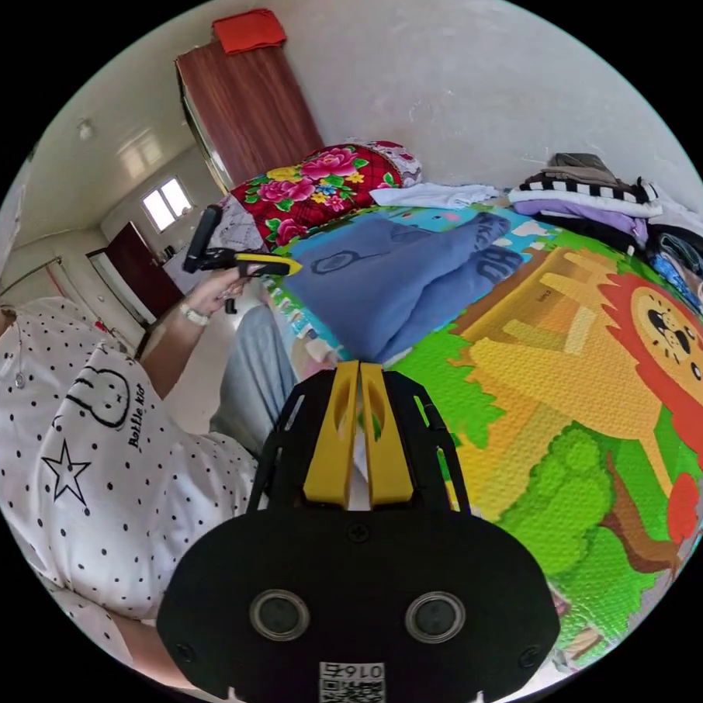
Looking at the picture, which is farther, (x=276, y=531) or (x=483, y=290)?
(x=483, y=290)

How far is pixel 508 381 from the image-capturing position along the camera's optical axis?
0.154 meters

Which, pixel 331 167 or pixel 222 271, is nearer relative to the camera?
pixel 222 271

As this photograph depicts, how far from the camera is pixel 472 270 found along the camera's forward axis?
26.3 cm

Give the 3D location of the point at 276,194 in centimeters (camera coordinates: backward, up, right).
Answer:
(-69.8, 60.7, -29.1)

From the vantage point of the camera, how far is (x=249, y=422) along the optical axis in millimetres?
417

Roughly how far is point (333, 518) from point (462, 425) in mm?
136

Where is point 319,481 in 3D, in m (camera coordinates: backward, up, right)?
(-0.060, -0.040, -0.010)

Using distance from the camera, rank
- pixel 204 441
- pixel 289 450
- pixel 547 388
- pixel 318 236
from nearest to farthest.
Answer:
pixel 289 450
pixel 547 388
pixel 204 441
pixel 318 236

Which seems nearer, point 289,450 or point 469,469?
point 289,450

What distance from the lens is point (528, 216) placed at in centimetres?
38.9

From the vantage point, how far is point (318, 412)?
0.084m

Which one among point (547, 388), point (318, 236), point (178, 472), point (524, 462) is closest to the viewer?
point (524, 462)

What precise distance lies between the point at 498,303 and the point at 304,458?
0.263 m

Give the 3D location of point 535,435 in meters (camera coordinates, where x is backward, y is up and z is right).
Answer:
(-0.117, -0.059, 0.134)

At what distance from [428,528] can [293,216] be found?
824 millimetres

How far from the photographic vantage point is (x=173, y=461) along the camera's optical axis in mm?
197

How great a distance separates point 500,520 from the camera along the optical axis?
0.092 meters

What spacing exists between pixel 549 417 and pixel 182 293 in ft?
16.327

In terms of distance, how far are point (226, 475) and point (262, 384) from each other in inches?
9.13

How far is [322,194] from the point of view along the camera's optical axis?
69.5 centimetres

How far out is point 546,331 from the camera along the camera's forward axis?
171 millimetres

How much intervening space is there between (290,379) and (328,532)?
490mm
